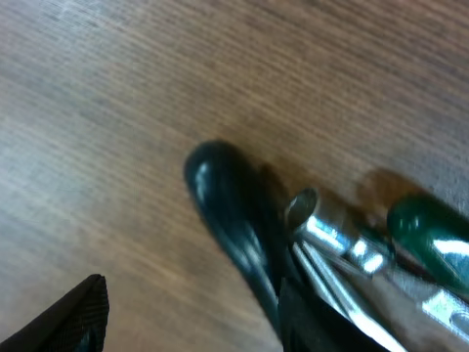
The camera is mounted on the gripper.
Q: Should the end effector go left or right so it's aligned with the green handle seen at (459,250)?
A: right
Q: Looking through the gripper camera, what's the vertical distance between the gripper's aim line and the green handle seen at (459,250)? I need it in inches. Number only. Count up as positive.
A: +0.5
